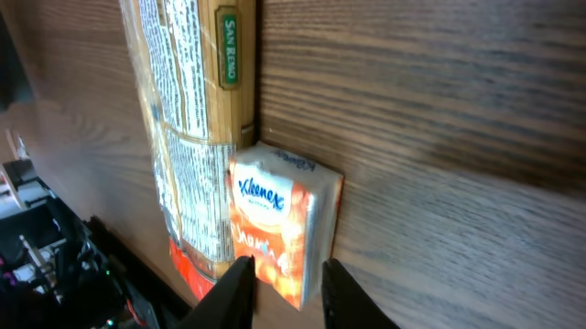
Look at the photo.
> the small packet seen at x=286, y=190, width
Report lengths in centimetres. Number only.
5.2
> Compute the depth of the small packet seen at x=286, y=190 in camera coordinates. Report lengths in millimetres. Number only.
124
